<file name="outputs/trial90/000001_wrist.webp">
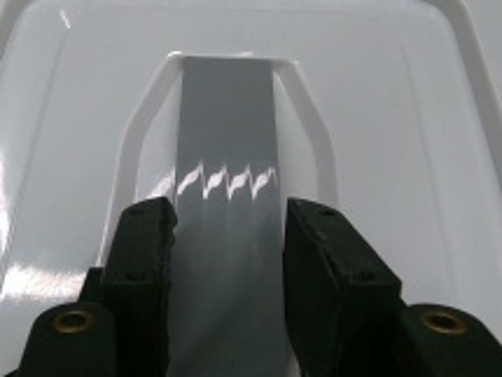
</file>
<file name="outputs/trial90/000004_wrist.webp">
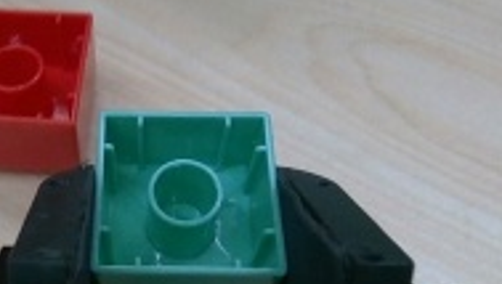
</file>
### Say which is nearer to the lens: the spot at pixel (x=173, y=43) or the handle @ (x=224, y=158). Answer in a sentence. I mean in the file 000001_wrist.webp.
Depth-wise, of the spot at pixel (x=173, y=43) and the handle @ (x=224, y=158), the nearer is the handle @ (x=224, y=158).

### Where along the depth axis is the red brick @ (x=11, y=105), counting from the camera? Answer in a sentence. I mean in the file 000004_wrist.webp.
Looking through the camera, the red brick @ (x=11, y=105) is about 118 mm away.

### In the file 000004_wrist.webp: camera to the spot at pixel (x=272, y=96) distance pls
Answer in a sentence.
Measured from the camera, the spot at pixel (x=272, y=96) is 156 mm away.

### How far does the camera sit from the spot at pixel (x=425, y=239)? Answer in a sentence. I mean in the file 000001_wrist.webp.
The range from the camera to the spot at pixel (x=425, y=239) is 167 mm.

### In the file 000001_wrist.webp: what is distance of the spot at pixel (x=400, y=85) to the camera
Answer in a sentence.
The z-distance from the camera to the spot at pixel (x=400, y=85) is 191 mm.

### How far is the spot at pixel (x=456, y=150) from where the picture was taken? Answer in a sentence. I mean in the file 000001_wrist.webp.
Seen from the camera, the spot at pixel (x=456, y=150) lies at a depth of 181 mm.

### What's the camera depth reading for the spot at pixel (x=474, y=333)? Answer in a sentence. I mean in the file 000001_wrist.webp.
The z-distance from the camera to the spot at pixel (x=474, y=333) is 71 mm.

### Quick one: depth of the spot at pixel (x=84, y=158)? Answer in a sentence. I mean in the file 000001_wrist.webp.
The spot at pixel (x=84, y=158) is at a depth of 169 mm.

